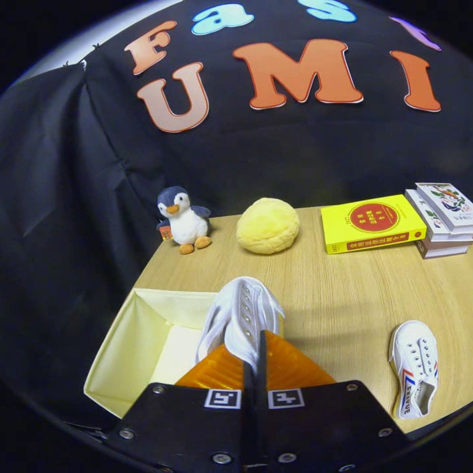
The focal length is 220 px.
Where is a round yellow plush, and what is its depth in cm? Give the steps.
Position in the image: (267, 226)
Edge pixels: (236, 226), (299, 226)
Size in the image = 299 - 236 = 63 px
Real size ≈ 15.6 cm
Depth = focal length × real size / size in the image = 220 × 15.6 / 63 = 54.5 cm
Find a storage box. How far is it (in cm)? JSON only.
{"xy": [136, 341], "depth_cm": 31.2}
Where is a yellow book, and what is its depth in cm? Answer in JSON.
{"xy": [372, 223], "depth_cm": 48.4}
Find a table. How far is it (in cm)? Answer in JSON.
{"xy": [353, 295], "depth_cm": 40.1}
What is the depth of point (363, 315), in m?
0.359
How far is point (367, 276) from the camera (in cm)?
42.4
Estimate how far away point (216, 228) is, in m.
0.719
